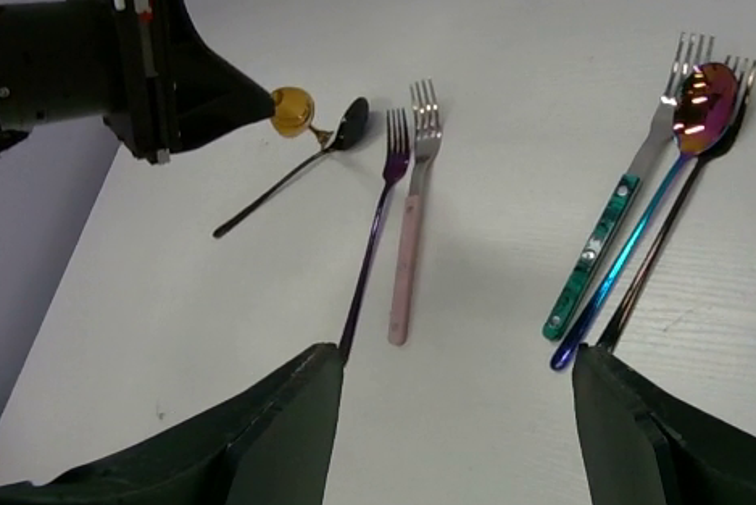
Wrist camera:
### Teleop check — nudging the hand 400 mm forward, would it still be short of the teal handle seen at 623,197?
no

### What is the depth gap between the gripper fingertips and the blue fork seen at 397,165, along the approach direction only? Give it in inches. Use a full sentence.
The along-axis distance from the fingertips to the blue fork seen at 397,165 works out to 12.5 in.

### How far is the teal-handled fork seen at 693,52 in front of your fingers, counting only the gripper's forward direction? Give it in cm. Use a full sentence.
Only counting the approach direction, the teal-handled fork seen at 693,52 is forward of the fingertip plane by 29.7 cm.

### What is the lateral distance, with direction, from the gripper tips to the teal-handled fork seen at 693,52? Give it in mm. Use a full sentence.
Lining my fingers up with the teal-handled fork seen at 693,52 takes a sideways move of 155 mm to the right.

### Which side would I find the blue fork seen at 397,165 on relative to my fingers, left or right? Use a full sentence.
In this image, the blue fork seen at 397,165 sits on the gripper's left.

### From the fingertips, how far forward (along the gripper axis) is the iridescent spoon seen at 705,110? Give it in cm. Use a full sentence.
In the pointing direction, the distance still to close between the jaws and the iridescent spoon seen at 705,110 is 23.3 cm.

